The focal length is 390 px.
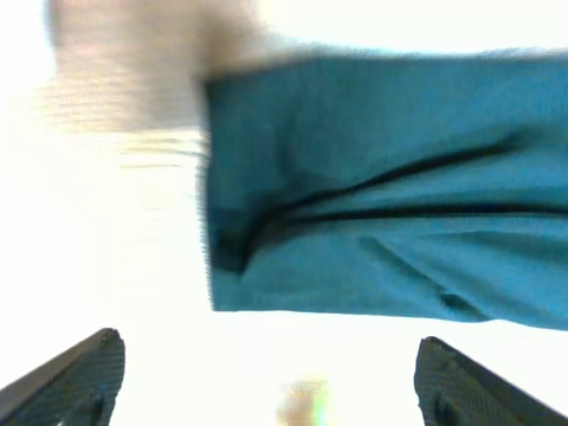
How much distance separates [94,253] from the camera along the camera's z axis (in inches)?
9.80

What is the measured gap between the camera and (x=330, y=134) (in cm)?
19.3

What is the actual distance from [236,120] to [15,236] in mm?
170

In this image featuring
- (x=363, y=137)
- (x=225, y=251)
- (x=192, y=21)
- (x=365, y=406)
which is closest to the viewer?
(x=192, y=21)

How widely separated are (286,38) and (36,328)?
0.29 m

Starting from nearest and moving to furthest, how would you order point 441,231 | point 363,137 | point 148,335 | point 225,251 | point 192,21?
point 192,21 < point 363,137 < point 441,231 < point 225,251 < point 148,335

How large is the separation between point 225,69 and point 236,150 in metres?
0.04

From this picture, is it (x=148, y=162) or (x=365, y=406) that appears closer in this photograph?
(x=148, y=162)

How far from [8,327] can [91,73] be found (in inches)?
9.41

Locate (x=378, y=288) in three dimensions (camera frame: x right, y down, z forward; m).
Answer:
(0.061, 0.049, 0.251)

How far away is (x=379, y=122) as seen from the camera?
188 mm

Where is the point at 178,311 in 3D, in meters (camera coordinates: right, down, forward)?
(-0.078, 0.073, 0.281)

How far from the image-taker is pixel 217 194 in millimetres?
218

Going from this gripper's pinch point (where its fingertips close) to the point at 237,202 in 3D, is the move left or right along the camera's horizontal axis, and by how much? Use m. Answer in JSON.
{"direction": "left", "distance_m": 0.023}

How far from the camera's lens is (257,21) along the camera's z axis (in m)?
0.16

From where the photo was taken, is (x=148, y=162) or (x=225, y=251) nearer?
(x=148, y=162)

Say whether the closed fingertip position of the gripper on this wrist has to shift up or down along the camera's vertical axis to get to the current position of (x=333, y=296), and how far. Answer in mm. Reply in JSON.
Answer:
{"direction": "down", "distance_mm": 22}

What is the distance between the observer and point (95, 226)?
0.23 metres

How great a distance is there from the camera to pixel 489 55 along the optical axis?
0.17m

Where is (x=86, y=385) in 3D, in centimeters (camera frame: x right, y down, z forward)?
(-4.0, 3.5, 7.6)

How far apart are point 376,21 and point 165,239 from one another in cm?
16.8

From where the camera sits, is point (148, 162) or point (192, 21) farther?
point (148, 162)

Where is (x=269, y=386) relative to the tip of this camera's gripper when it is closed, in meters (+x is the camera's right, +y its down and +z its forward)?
(-0.009, 0.119, 0.243)

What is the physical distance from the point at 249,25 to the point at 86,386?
14.8 cm

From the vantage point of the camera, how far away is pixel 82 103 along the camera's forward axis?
0.19 meters

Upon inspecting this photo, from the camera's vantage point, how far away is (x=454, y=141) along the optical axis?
0.19 meters

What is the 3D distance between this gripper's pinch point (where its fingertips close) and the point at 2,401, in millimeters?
55
